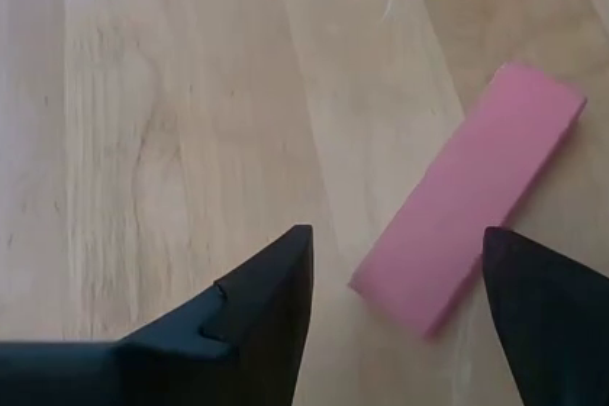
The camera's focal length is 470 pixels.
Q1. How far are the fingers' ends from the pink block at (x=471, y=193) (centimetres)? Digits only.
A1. 2.5

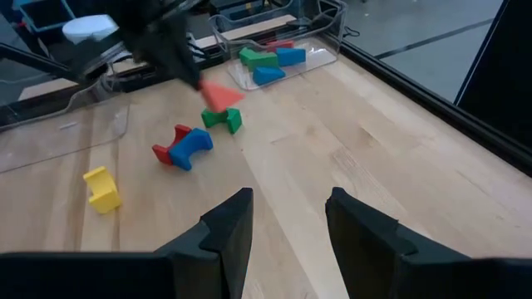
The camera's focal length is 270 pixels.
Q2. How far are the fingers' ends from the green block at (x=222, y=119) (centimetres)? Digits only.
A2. 37.7

